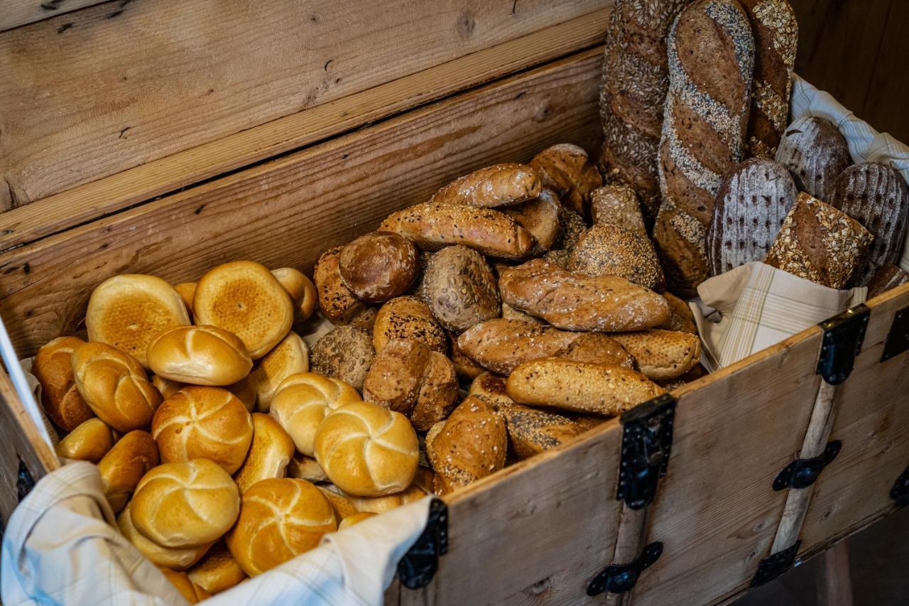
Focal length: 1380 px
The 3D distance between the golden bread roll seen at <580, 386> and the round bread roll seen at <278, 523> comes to 0.29 m.
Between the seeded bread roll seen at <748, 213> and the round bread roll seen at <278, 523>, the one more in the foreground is the round bread roll.
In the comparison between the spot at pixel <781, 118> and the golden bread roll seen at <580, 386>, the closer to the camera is the golden bread roll seen at <580, 386>.
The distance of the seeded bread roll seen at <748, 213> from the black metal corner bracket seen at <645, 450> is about 0.36 m.
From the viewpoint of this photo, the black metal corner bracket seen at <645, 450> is 1.17 m away.
